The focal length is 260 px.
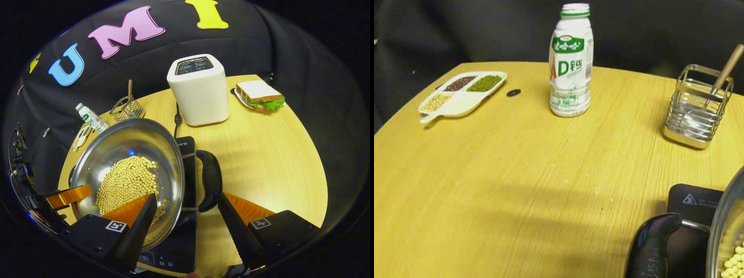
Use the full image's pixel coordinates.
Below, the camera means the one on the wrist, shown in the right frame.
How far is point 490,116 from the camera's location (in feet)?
1.50

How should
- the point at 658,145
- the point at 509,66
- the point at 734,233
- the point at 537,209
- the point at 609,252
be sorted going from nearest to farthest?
1. the point at 734,233
2. the point at 609,252
3. the point at 537,209
4. the point at 658,145
5. the point at 509,66

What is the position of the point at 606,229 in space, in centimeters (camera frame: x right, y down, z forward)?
(4.6, 10.7, 25.0)

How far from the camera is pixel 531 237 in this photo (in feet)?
0.84

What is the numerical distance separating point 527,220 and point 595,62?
0.51 meters

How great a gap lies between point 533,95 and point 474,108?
4.59 inches

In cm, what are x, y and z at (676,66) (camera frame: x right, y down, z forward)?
(26.9, -21.9, 57.8)

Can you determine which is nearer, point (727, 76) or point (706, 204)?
point (706, 204)

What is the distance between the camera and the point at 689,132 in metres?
0.33

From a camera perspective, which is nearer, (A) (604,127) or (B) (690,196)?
(B) (690,196)

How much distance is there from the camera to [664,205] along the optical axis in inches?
10.33

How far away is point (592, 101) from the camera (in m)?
0.47

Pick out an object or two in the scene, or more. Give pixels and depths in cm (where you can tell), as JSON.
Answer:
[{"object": "bottle", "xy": [571, 64], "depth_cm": 36.2}, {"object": "small divided dish", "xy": [463, 94]}, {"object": "wire caddy", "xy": [701, 110]}]

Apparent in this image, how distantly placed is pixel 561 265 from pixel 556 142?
0.659 feet

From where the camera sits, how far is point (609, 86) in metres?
0.52

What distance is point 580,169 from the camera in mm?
328

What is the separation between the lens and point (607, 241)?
0.24 m

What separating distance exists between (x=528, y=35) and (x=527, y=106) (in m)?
0.31
